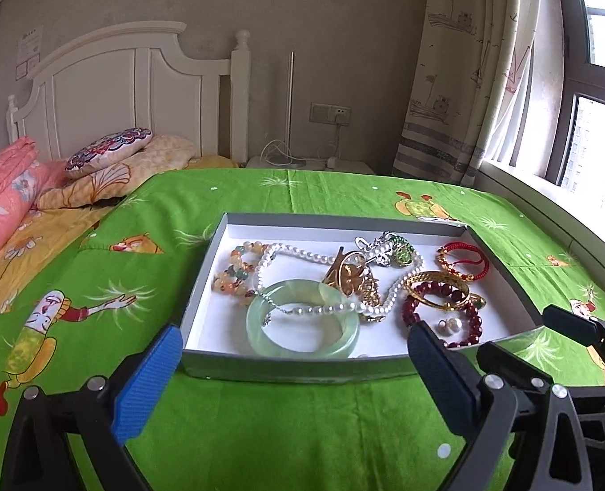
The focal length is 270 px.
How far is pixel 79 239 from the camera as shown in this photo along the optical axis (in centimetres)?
42.6

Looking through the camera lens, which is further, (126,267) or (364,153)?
(364,153)

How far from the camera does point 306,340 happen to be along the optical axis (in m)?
0.186

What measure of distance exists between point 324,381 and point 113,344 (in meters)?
0.157

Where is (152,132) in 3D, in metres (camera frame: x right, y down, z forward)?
(-0.600, -0.457, 0.916)

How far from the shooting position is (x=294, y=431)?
13.1 centimetres

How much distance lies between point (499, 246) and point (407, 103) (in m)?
0.998

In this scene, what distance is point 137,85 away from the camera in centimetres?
88.7

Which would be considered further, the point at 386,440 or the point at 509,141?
the point at 509,141

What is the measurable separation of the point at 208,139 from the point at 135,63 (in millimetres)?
525

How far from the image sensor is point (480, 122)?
58.4cm

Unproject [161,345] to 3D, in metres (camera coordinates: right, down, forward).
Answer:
(-0.054, 0.038, 0.089)

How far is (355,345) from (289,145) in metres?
1.030

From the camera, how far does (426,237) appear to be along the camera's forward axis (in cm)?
30.4

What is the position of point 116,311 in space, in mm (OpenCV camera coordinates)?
(-156, 55, 188)

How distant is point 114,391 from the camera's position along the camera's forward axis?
6.0 centimetres

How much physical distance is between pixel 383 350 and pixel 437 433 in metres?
0.074

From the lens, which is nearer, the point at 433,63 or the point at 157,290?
the point at 157,290

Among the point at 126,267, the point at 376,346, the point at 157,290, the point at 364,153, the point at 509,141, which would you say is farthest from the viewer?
the point at 364,153

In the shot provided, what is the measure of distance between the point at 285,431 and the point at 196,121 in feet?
3.868

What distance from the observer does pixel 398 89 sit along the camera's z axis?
103.0 centimetres

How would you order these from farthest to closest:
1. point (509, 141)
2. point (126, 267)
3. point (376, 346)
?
point (509, 141), point (126, 267), point (376, 346)

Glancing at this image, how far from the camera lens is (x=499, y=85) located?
485mm
